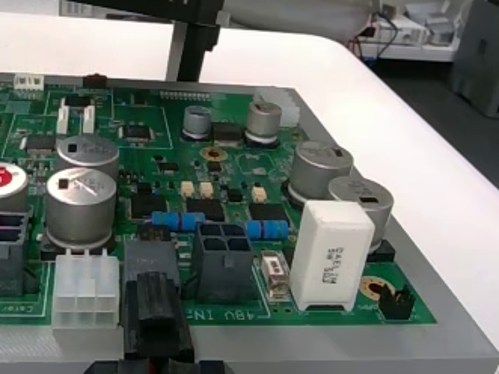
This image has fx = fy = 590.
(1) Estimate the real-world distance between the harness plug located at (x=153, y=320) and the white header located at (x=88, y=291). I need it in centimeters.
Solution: 2 cm.
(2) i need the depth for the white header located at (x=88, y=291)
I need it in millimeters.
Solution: 125 mm.
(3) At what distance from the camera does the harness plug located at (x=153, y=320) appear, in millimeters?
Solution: 109 mm.
